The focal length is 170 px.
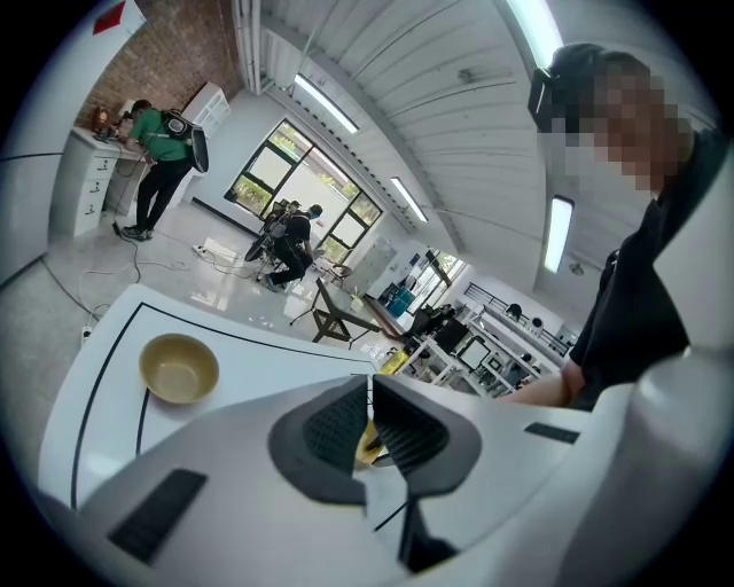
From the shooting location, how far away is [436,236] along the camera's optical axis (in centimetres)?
424.1

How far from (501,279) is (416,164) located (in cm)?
285.2

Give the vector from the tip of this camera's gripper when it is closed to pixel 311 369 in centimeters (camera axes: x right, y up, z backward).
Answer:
(-15.7, -15.2, -30.9)

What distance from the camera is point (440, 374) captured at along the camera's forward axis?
2.088 m

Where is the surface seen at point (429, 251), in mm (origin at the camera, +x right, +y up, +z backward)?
(1712, 1113, -4633)

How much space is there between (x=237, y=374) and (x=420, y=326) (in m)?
2.924

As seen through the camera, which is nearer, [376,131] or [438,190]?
[376,131]

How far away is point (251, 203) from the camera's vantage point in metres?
3.189

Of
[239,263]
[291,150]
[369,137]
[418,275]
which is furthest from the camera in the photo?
[418,275]

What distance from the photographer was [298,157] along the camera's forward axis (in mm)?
3162

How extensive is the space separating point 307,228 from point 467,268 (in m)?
4.433

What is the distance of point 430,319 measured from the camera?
9.470ft

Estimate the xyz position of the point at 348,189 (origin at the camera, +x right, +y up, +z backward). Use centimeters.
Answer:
(-51.7, 261.2, -406.0)

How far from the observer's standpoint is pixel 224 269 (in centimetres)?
170.8

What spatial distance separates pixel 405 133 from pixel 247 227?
11.567 feet

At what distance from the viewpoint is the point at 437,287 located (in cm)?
459.4

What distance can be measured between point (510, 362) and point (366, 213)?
5.122 metres

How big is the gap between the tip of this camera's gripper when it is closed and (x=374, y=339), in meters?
3.138

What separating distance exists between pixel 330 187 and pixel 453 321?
399.5 centimetres

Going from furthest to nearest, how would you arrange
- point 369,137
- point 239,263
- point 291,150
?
point 291,150, point 369,137, point 239,263

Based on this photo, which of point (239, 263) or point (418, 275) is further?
point (418, 275)

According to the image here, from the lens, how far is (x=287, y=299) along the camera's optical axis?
7.405 feet

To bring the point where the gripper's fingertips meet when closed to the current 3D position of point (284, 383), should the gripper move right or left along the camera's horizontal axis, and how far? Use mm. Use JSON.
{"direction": "left", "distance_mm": 187}

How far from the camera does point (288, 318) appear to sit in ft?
6.339

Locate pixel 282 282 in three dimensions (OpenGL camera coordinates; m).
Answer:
(-1.178, 0.120, -2.245)

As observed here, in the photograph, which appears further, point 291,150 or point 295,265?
point 291,150

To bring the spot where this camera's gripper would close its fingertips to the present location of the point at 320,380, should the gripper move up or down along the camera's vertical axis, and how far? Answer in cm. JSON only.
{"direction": "down", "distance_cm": 17.5}
